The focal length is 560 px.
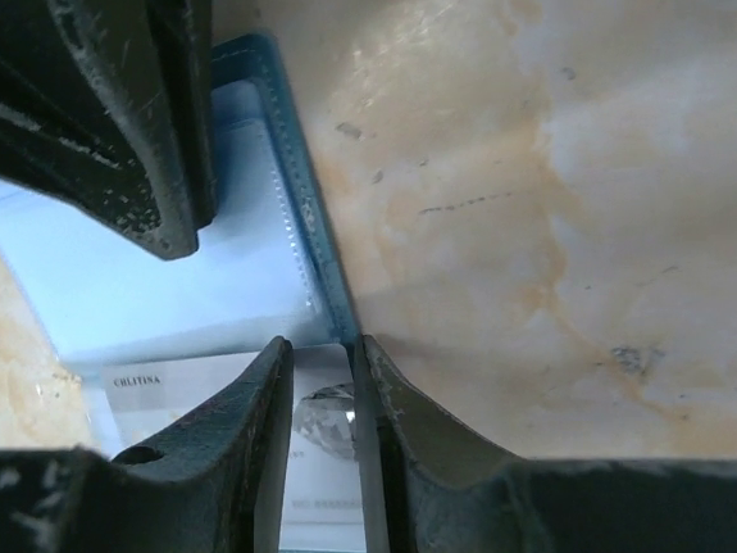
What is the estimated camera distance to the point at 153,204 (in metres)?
0.113

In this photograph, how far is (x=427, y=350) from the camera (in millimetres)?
149

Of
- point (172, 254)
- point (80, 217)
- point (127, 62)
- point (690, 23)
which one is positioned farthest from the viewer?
point (80, 217)

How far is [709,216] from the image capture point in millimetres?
120

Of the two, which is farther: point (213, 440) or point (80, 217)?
point (80, 217)

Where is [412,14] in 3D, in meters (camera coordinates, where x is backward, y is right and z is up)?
(-0.119, 0.009, 0.056)

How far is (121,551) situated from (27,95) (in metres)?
0.083

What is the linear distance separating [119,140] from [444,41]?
0.230 ft

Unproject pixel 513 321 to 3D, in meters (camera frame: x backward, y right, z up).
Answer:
(-0.140, 0.036, -0.011)

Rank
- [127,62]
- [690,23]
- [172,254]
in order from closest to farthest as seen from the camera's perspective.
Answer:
[127,62] < [690,23] < [172,254]

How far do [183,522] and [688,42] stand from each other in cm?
11.9

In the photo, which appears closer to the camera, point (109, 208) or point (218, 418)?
point (218, 418)

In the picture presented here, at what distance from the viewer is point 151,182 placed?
0.105 m

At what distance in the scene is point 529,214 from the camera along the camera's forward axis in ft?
0.423

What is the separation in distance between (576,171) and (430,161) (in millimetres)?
32

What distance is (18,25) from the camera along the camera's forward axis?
7.4cm

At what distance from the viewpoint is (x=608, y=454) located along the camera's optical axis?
0.481ft

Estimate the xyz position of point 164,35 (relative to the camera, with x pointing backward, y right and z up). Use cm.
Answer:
(-10.0, -3.8, 4.5)

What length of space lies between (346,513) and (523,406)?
6.6 cm

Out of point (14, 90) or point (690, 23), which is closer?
point (14, 90)

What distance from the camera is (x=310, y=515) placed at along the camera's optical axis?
0.570 ft

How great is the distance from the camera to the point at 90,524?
31 mm

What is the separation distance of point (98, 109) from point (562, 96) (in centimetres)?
9.1
